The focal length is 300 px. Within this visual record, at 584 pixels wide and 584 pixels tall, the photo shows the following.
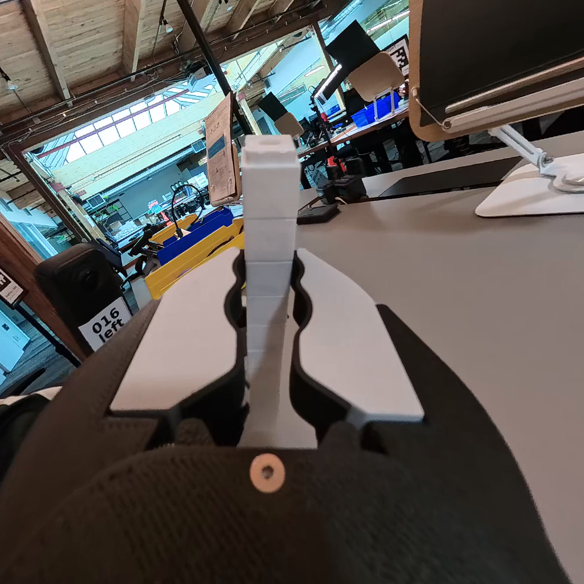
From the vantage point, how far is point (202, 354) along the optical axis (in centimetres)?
7.7

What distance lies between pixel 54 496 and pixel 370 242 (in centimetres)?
53.1

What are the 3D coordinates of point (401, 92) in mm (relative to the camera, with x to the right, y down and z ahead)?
(819, -1528, 2210)

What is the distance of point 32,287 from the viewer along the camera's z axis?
1.490 metres

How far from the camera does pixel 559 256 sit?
31.7 centimetres

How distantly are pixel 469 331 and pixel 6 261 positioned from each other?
78.37 inches

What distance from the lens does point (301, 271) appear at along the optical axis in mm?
113

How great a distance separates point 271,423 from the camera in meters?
0.206

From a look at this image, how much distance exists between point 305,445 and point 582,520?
0.168m

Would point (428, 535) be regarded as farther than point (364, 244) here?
No

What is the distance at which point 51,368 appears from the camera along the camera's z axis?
3409mm

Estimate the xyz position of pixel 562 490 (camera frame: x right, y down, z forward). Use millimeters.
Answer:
(145, 106, 183)

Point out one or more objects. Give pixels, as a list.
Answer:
- similar code marker (399, 57)
- white sticker (105, 330)

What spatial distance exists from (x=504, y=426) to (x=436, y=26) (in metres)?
0.446

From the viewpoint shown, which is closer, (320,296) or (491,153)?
(320,296)

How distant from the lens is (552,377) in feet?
0.755

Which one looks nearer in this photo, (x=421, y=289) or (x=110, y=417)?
(x=110, y=417)

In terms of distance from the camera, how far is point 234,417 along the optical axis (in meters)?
0.249
